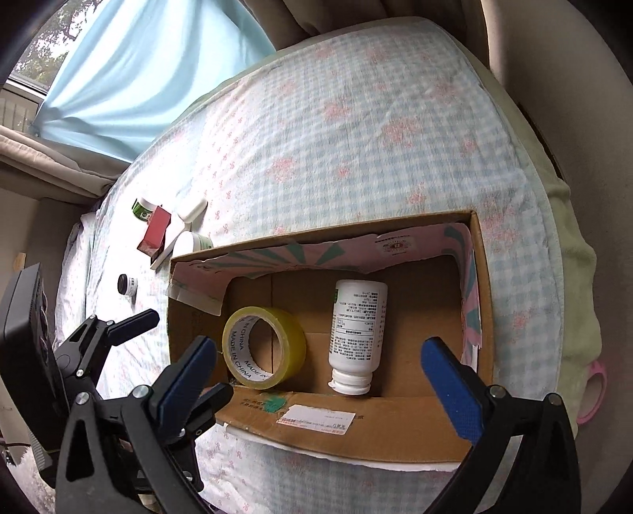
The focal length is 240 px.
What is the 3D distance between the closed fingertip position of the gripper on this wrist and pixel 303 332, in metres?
0.149

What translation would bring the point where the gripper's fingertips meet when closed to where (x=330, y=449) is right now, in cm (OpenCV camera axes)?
(0.9, 9.7, 1.6)

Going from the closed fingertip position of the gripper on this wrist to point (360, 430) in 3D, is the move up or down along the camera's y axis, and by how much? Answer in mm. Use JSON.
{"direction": "down", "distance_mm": 93}

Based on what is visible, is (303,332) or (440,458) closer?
(440,458)

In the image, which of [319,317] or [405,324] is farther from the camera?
[319,317]

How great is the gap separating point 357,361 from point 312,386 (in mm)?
87

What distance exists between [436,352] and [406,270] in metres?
0.142

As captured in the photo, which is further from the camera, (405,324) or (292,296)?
(292,296)

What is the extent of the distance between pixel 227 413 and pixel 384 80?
19.16 inches

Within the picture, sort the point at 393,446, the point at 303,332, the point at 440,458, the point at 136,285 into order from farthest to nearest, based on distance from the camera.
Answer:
the point at 136,285 → the point at 303,332 → the point at 393,446 → the point at 440,458

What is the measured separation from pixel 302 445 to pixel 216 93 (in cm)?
69.9

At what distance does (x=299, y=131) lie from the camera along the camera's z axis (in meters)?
0.331

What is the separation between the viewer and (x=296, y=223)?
306 mm

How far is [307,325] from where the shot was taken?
0.896 ft

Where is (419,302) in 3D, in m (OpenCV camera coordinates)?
(0.100, 0.031, 0.219)

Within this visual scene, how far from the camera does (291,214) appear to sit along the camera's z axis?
0.310m

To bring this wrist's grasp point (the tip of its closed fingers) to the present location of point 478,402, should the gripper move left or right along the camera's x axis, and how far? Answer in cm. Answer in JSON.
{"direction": "right", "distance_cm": 5.5}

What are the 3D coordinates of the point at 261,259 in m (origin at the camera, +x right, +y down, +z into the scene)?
(-0.056, -0.011, 0.243)

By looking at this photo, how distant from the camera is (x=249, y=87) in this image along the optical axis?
0.419 meters

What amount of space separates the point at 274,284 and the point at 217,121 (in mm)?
428

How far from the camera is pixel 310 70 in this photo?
352 millimetres

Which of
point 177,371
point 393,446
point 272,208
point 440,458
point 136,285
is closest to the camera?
point 177,371

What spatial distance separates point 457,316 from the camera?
0.198 m

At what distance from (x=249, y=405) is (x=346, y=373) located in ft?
0.364

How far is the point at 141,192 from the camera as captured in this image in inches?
22.82

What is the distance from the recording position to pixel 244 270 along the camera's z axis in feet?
0.917

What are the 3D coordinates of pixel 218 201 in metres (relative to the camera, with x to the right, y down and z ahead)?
(-0.170, -0.120, 0.386)
